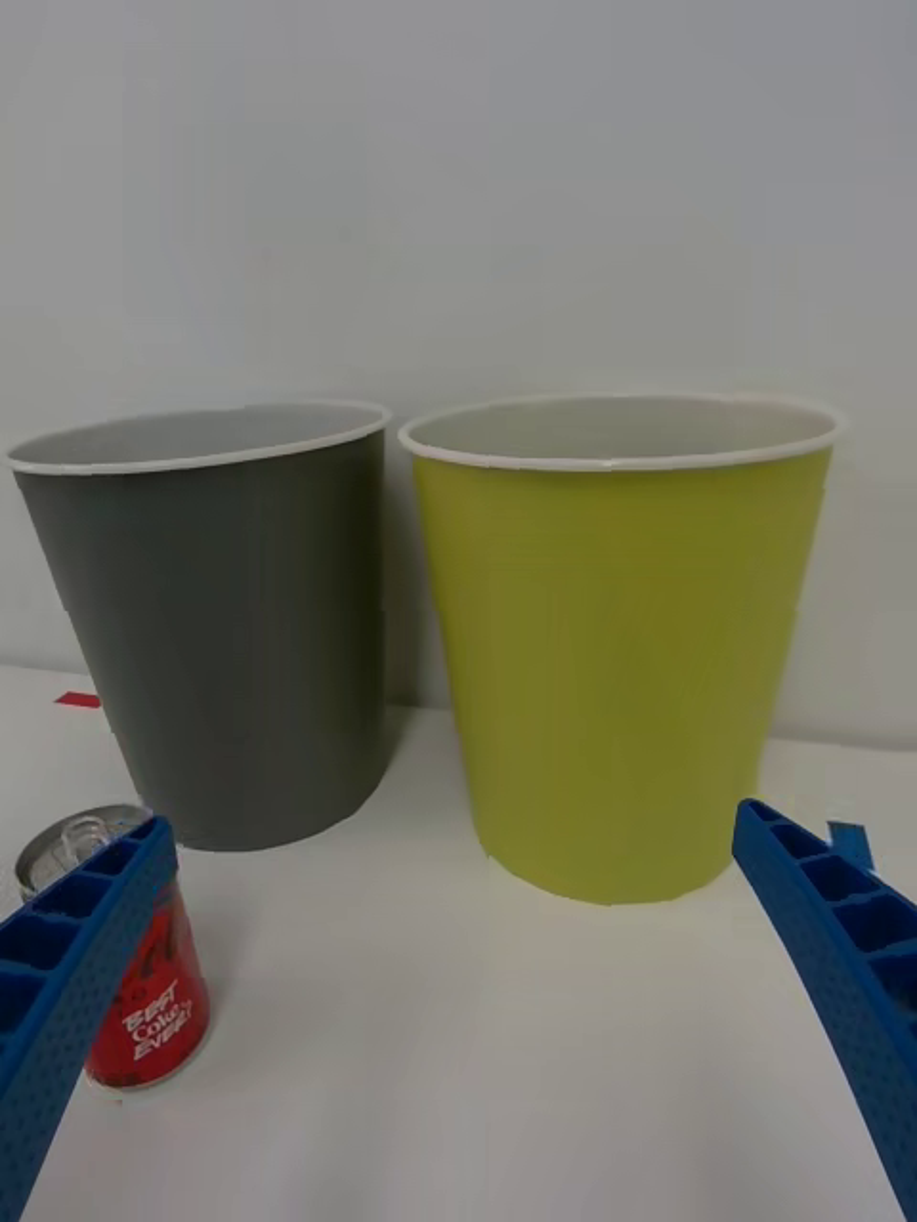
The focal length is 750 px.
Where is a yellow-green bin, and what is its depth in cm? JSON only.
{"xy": [616, 625], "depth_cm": 30.3}
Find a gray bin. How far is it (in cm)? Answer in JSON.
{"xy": [230, 613], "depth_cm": 36.2}
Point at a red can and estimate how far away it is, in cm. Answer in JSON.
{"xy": [163, 1007], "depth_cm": 28.9}
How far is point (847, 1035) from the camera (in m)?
0.102
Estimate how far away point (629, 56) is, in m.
0.370
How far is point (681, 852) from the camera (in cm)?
36.7
